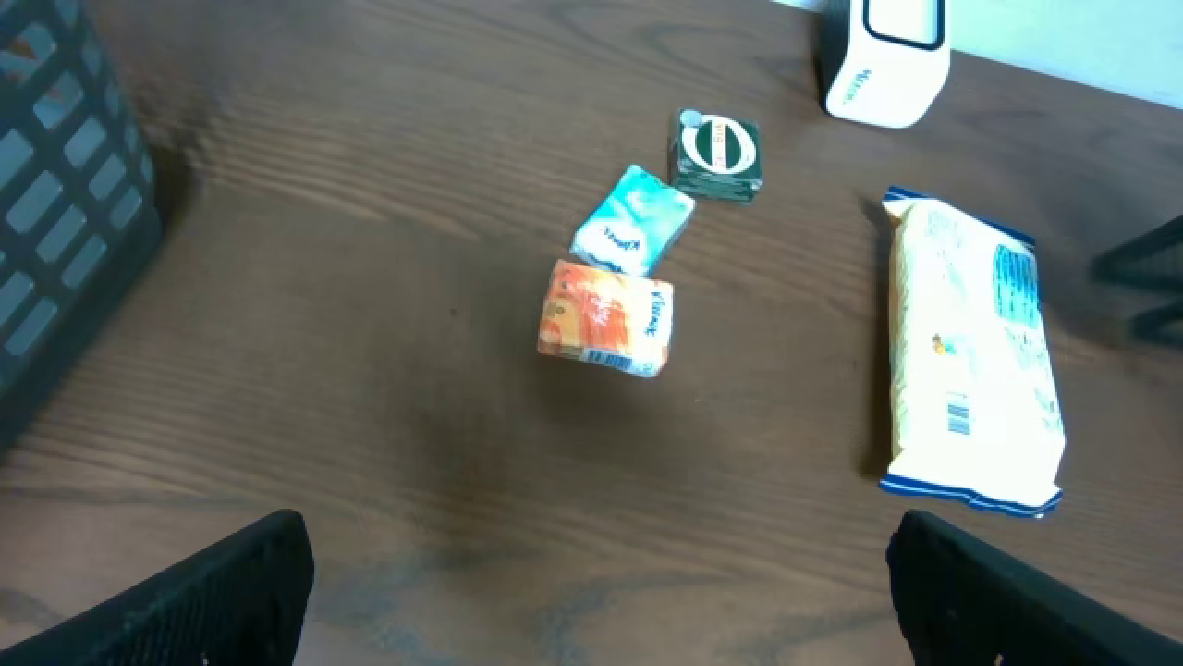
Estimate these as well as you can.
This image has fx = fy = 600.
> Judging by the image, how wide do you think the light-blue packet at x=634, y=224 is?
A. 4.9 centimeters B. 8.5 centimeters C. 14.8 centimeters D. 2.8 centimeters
A
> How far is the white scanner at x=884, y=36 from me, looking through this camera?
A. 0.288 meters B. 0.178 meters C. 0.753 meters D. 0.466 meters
D
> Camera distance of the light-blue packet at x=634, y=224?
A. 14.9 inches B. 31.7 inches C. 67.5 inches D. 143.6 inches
A
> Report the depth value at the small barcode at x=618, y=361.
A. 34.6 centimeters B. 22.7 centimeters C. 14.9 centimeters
A
